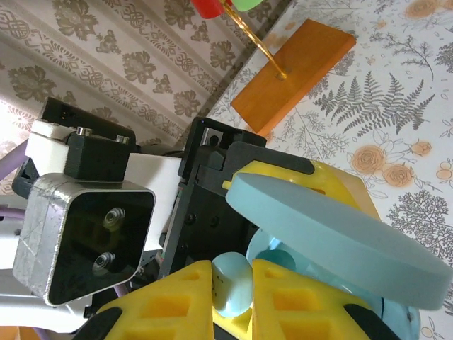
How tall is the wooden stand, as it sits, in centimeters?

1.9 cm

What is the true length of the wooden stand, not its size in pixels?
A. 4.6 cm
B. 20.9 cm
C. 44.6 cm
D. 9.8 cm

B. 20.9 cm

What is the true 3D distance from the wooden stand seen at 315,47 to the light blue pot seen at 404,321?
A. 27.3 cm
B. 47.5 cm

B. 47.5 cm

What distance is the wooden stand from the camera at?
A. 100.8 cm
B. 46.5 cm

B. 46.5 cm

